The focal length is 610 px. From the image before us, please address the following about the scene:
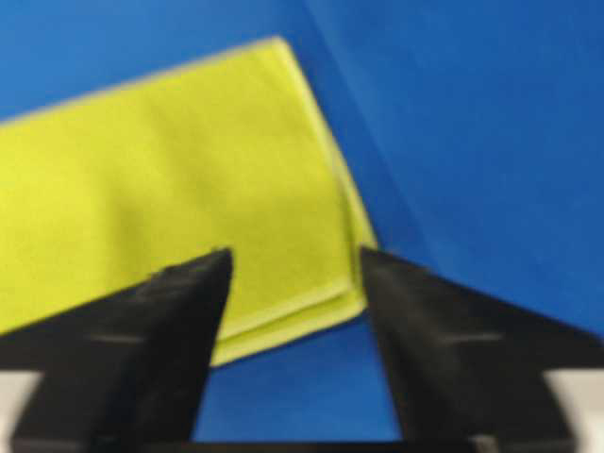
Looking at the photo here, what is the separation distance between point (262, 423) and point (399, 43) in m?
0.22

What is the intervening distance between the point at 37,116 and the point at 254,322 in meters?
0.17

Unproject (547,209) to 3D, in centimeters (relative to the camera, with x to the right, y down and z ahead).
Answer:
(12.2, -1.3, 30.0)

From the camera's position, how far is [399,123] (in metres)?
0.33

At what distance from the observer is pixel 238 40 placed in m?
0.36

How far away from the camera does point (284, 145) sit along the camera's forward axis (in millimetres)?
321

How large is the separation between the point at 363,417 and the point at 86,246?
15.3cm

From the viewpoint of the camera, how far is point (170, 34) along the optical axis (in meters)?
0.36

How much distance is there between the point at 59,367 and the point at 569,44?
0.34m

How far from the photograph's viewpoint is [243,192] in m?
0.31

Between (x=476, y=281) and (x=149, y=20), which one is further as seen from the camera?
(x=149, y=20)

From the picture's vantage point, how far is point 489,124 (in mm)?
321

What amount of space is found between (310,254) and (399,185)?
0.196ft

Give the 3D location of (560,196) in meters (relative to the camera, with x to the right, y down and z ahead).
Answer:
(0.129, -0.019, 0.301)

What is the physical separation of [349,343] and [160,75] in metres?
0.18

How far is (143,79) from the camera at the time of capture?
34.6 cm

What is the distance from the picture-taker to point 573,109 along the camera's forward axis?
0.32 meters

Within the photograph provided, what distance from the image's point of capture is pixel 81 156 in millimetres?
318

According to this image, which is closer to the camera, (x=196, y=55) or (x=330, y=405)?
(x=330, y=405)

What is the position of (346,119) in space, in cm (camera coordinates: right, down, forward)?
(2.6, -6.2, 33.0)
